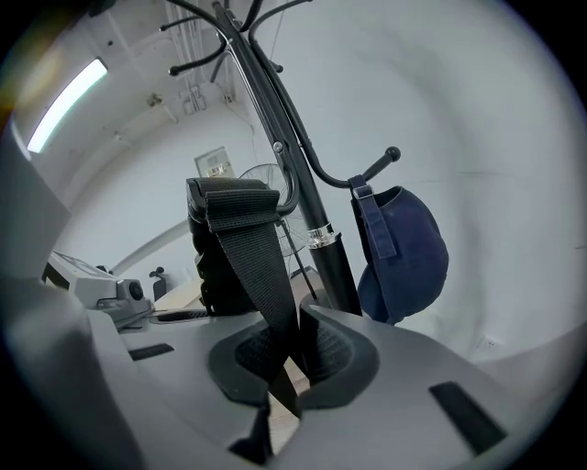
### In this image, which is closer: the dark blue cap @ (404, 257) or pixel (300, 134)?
dark blue cap @ (404, 257)

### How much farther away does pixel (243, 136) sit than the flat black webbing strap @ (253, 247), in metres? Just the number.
1.825

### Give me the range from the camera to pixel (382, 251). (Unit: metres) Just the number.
0.139

